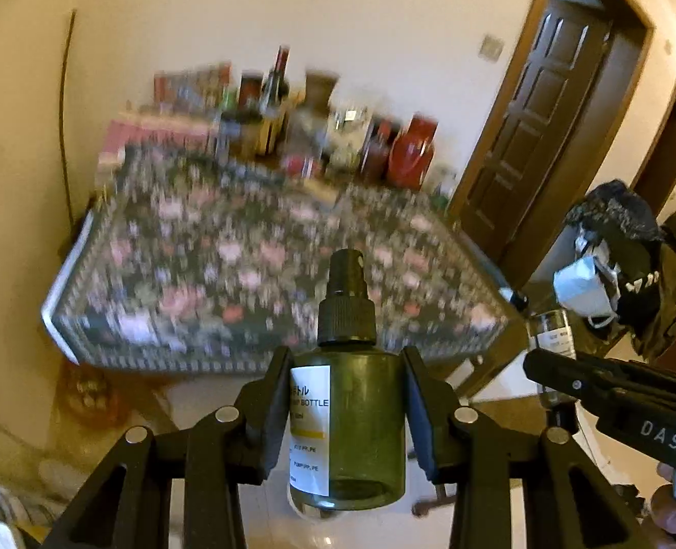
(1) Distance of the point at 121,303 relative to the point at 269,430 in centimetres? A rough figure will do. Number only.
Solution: 38
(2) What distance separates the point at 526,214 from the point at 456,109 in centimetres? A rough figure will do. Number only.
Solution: 108
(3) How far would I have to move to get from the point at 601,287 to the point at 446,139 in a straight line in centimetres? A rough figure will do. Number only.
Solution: 97
